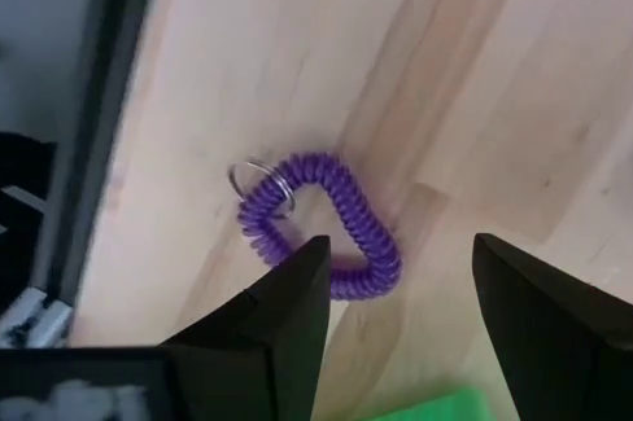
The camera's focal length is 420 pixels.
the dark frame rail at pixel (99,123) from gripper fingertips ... 11.4 cm.
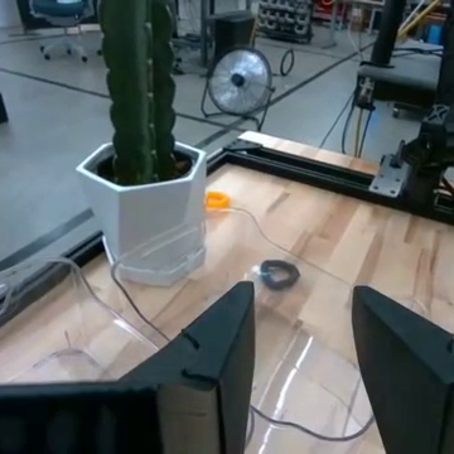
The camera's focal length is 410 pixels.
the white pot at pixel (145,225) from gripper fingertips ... 36.9 cm.
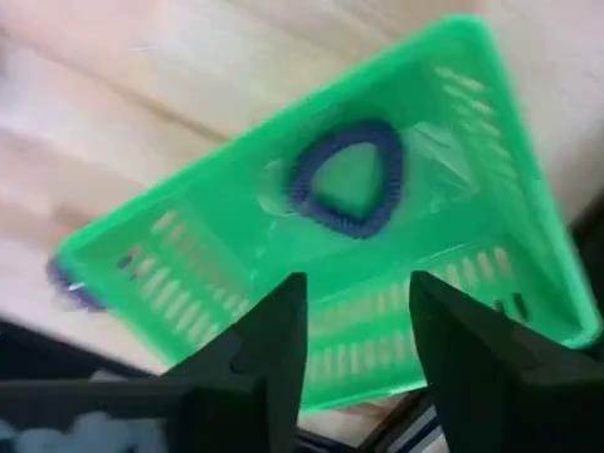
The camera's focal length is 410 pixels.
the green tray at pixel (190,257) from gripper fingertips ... 10.5 cm.
